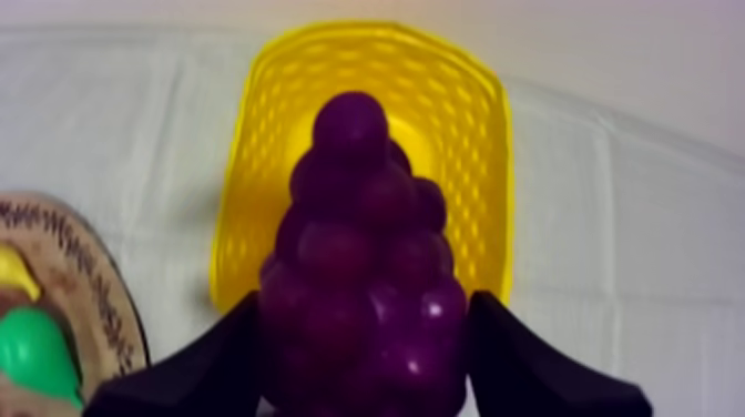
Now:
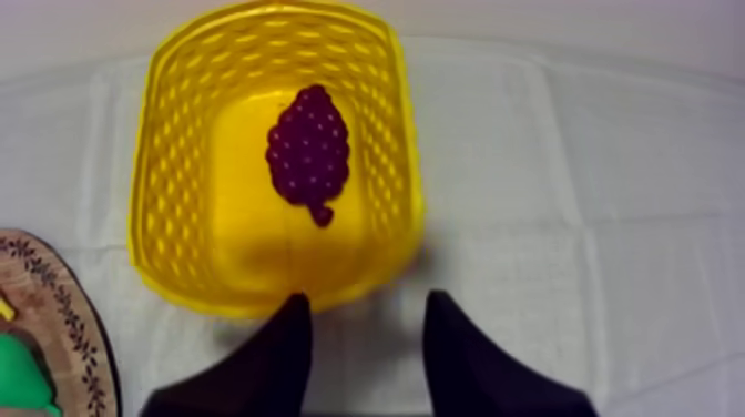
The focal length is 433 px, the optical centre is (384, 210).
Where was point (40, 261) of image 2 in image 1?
[77, 242]
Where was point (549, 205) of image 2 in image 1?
[592, 272]
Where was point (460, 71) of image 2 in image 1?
[537, 123]
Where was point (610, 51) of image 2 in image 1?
[671, 127]
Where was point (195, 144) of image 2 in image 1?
[273, 153]
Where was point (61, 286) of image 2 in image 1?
[99, 275]
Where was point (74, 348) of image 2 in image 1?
[108, 341]
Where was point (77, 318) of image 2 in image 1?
[113, 312]
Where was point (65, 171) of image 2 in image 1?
[115, 146]
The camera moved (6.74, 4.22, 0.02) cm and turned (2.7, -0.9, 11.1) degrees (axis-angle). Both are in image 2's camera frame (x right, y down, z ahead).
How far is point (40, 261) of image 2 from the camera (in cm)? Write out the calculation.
Same point in image 1: (77, 242)
Lens distortion: too large to triangulate
Depth by eye ≈ 29.2 cm
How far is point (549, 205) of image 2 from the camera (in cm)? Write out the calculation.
Same point in image 1: (592, 272)
Lens distortion: too large to triangulate
Depth by eye ≈ 38.1 cm
